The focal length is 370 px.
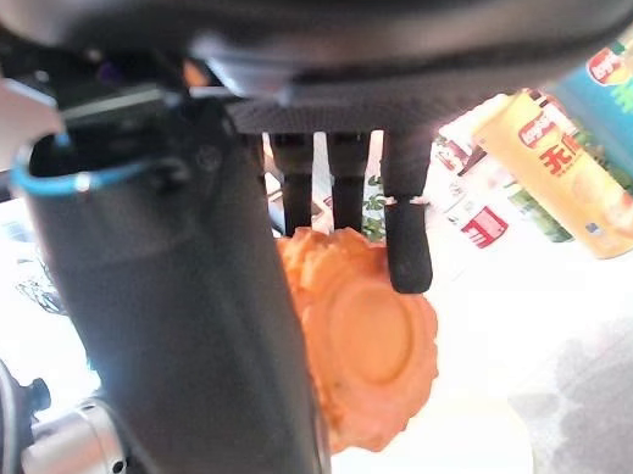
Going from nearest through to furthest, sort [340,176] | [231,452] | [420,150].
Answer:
1. [231,452]
2. [420,150]
3. [340,176]

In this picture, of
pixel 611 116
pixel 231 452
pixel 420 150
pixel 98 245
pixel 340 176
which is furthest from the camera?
pixel 611 116

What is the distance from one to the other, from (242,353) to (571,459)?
310 millimetres

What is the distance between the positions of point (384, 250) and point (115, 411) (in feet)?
0.322

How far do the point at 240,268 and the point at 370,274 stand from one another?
73mm

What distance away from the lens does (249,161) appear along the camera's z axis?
69 millimetres

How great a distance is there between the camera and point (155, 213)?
58 mm

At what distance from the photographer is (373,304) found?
0.130 meters

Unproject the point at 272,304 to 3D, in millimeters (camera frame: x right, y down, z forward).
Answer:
(-9, 14, 76)

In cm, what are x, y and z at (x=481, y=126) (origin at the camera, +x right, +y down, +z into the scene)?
(15.5, -10.6, 35.1)

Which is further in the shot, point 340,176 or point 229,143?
point 340,176

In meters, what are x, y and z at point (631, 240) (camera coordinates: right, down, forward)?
(0.287, 0.003, 0.341)

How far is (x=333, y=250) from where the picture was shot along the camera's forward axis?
13.0 cm

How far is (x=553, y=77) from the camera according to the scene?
2.28 inches

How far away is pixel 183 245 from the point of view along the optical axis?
6.1cm

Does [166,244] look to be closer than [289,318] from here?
Yes

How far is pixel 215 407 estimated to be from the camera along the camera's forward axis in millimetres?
75

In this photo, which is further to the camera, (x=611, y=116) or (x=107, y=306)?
(x=611, y=116)

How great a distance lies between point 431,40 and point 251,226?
42mm

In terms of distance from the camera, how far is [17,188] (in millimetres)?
61

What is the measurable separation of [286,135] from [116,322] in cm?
9.7

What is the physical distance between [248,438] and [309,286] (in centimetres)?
5.2

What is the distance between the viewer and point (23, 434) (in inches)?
9.30
